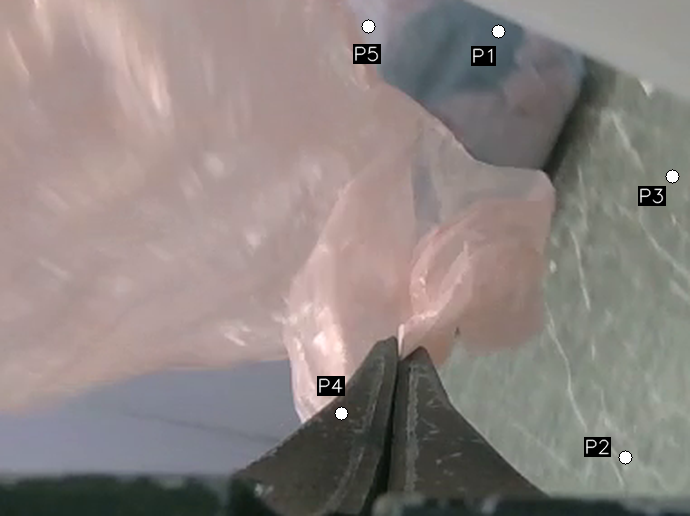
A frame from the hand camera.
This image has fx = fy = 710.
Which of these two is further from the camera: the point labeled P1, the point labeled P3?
the point labeled P1
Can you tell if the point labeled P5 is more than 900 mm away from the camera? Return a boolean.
false
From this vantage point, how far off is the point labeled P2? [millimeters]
495 mm
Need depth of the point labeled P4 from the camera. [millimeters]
104 mm
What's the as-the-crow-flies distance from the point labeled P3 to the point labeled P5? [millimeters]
283 mm
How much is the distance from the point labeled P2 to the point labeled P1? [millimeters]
372 mm
